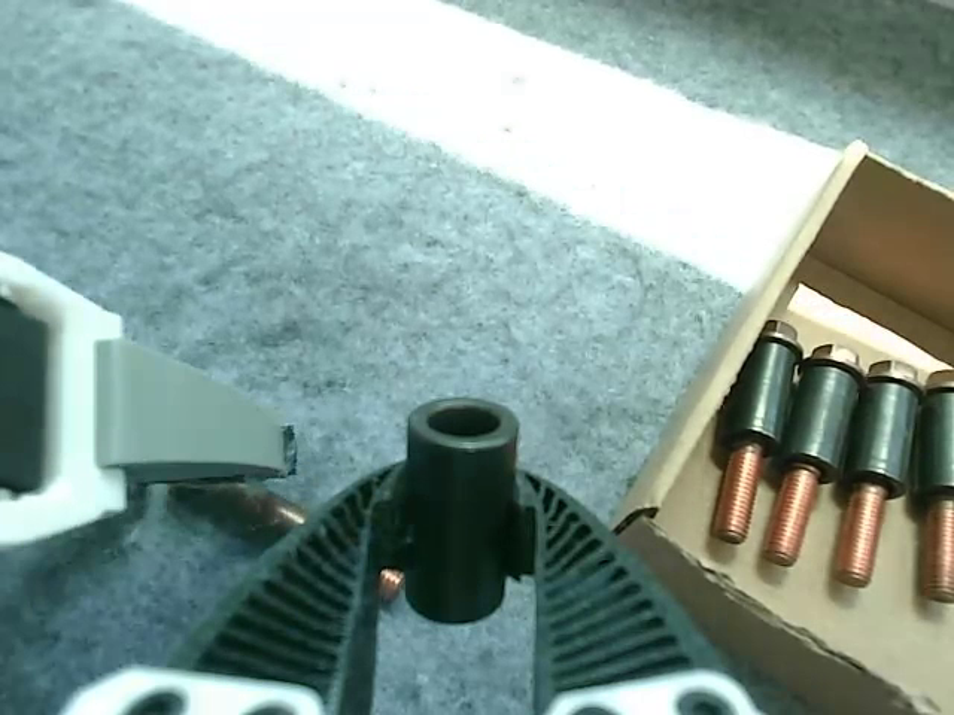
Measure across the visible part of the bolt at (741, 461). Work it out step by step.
Physical size ≈ 7.4 cm
Opposite edges: (721, 538), (779, 322)
Size in pixels = √((779 − 721)² + (538 − 322)²) = 224 px
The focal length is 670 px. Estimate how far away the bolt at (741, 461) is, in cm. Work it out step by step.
Depth = focal length × physical size / size in pixels = 670 × 7.4 / 224 = 22.1 cm
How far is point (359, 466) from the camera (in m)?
0.20
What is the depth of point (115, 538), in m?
0.19
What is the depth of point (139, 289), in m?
0.22
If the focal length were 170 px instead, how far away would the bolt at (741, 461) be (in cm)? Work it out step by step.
Depth = focal length × physical size / size in pixels = 170 × 7.4 / 224 = 5.6 cm
